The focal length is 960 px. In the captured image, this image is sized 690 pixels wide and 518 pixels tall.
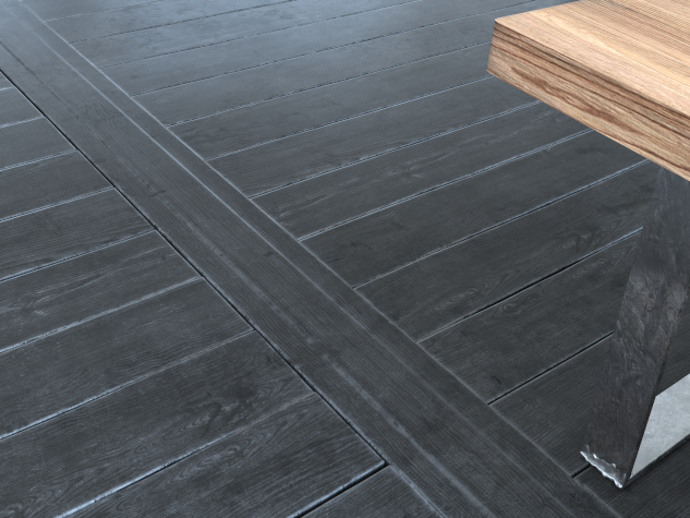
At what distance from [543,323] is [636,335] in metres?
0.41

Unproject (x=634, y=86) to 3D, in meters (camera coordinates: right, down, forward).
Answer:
(0.27, -0.16, 0.89)

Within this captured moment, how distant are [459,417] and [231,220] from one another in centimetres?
63

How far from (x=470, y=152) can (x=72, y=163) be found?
0.89 meters

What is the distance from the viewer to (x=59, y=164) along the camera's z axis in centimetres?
203

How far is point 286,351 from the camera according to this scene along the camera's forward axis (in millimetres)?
1625

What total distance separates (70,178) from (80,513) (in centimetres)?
84

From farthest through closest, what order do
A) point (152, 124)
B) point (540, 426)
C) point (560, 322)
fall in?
point (152, 124), point (560, 322), point (540, 426)

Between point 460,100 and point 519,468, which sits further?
point 460,100

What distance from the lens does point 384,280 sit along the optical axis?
1802 millimetres

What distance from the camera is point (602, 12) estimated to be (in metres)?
1.05

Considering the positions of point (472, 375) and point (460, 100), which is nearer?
point (472, 375)

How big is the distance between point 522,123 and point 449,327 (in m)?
0.83

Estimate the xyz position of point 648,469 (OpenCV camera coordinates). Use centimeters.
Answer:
(45, 31, 149)

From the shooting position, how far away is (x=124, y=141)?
2115 millimetres

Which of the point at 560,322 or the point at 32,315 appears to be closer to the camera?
the point at 32,315

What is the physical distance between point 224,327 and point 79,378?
25 centimetres

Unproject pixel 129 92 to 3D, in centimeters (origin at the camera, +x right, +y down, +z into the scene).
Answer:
(-53, -40, 231)

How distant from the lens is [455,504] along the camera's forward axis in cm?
141

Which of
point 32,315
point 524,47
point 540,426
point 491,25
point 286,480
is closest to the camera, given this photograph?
point 524,47

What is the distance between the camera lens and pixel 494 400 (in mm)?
1585

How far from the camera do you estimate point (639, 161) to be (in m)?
2.26

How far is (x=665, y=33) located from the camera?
1.02 metres
